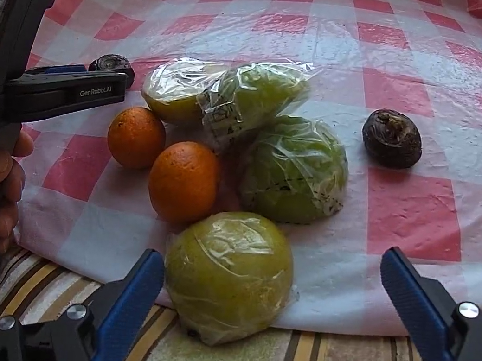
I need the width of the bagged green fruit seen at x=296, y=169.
About 0.052 meters.
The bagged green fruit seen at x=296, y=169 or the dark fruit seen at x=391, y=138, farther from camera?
Looks like the dark fruit.
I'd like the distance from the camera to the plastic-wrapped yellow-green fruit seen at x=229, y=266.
Approximately 0.104 meters.
